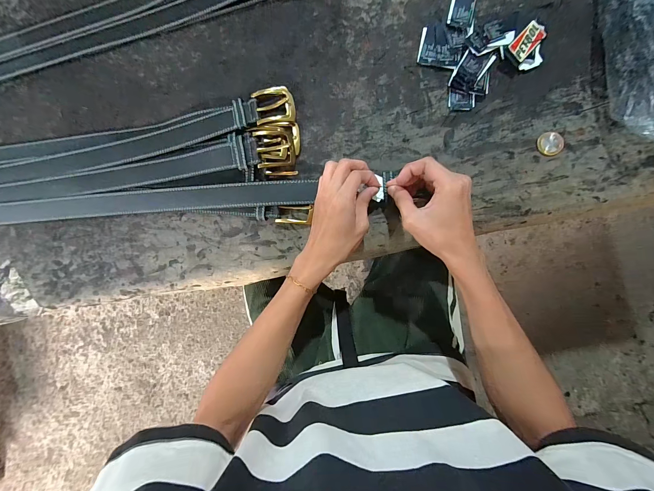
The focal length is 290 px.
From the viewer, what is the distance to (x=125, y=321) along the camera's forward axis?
1.265 metres

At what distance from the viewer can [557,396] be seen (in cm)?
30.2

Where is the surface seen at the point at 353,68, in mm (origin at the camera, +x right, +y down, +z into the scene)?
(36, -244, 393)

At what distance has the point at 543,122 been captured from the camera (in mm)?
358

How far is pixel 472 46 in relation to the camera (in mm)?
366

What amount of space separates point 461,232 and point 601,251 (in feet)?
3.761

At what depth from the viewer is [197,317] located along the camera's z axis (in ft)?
4.049

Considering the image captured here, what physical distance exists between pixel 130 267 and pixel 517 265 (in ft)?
4.023

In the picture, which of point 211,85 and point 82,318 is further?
point 82,318

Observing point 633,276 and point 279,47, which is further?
point 633,276

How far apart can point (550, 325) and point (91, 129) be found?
1.469 m

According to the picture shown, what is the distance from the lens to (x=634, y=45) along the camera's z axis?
30.0 centimetres

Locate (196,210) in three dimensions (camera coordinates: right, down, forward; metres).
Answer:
(-0.190, -0.051, 0.416)

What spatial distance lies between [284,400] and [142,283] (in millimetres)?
267

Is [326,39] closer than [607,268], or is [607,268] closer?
[326,39]

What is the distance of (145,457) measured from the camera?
0.259 meters

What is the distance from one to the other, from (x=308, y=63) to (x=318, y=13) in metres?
0.071

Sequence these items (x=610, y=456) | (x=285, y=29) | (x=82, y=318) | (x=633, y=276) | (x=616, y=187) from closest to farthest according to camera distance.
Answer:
(x=610, y=456) < (x=616, y=187) < (x=285, y=29) < (x=633, y=276) < (x=82, y=318)

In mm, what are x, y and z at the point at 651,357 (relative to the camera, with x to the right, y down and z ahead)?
(1204, 415, 1059)

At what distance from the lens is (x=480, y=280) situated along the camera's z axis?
30.8 cm

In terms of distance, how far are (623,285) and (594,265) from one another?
11.0 cm

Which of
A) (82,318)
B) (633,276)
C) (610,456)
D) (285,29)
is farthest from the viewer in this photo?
(82,318)

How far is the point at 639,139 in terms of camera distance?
1.117 feet
